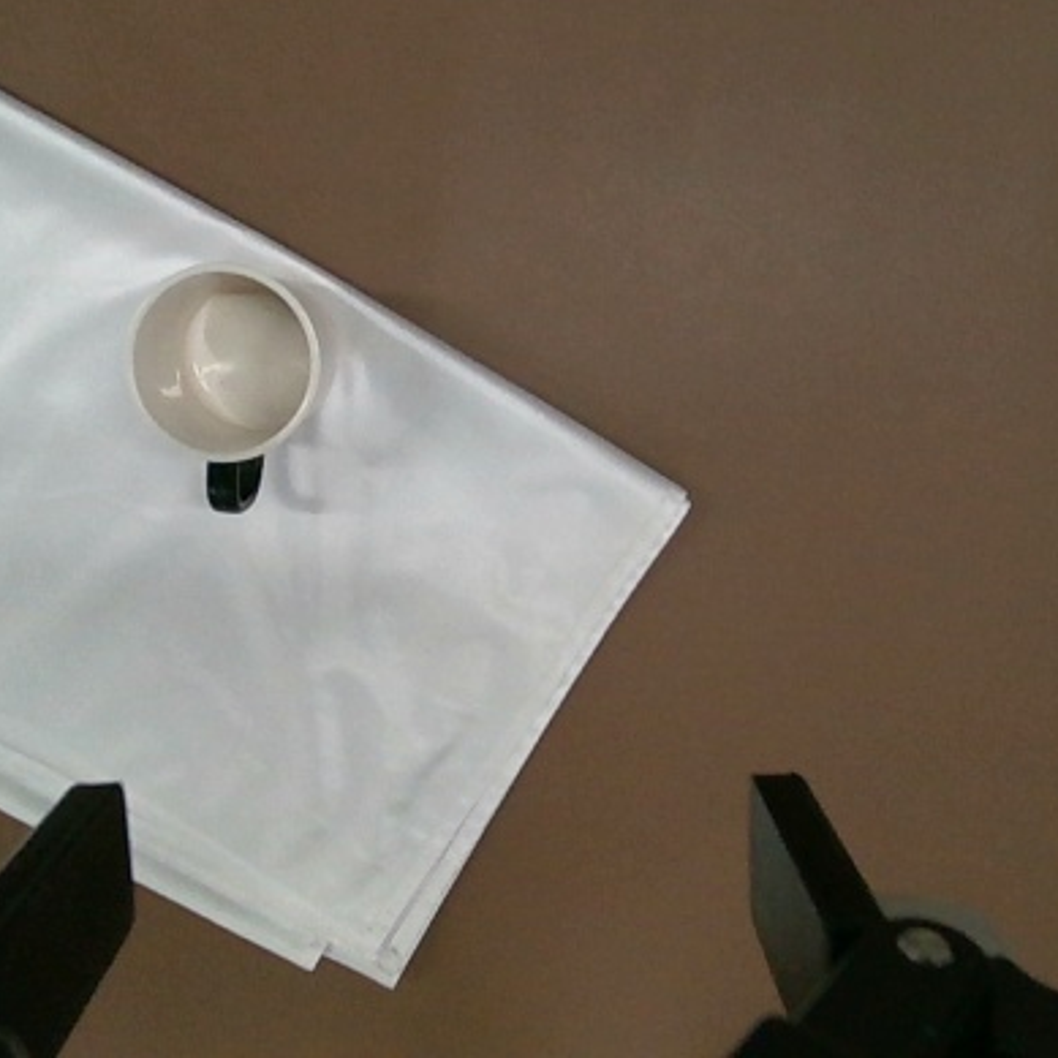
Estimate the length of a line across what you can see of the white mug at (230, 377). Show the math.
Physical size ~ 9.8 cm
Opposite edges: (160, 426), (310, 323)
Size in pixels = sqrt((310 - 160)**2 + (426 - 323)**2) = 182 px
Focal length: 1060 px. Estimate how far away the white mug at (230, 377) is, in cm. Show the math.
Depth = focal length * physical size / size in pixels = 1060 * 9.8 / 182 = 57.1 cm
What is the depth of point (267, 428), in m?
0.588
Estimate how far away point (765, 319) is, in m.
0.591
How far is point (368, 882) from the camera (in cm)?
60.9
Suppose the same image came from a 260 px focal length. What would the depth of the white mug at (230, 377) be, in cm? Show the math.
Depth = focal length * physical size / size in pixels = 260 * 9.8 / 182 = 14.0 cm
